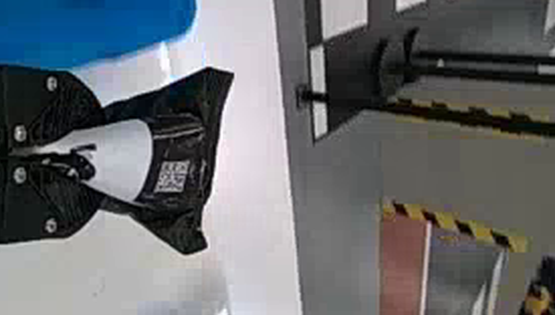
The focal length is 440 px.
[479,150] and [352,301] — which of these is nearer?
[479,150]

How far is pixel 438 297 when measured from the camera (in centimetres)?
423.5

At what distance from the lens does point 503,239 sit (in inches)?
94.07

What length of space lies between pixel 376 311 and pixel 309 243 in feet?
4.223

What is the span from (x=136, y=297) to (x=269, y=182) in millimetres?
215

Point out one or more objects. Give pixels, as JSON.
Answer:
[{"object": "packet", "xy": [184, 156]}]

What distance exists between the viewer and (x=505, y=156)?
88.06 inches

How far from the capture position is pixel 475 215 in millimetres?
2433

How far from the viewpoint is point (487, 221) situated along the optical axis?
7.886ft

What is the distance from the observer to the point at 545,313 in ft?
29.476

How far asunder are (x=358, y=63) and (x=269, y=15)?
5.954 ft

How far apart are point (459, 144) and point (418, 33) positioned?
754 millimetres

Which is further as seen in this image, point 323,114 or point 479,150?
point 479,150

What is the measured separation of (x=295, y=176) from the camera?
6.540ft

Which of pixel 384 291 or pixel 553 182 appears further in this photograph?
pixel 384 291

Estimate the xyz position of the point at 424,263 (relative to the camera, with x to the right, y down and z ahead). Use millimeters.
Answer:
(1226, 890, 3775)

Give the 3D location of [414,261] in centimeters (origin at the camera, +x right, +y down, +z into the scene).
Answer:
(109.0, 83.3, 359.8)

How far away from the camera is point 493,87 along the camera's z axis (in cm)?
248.8
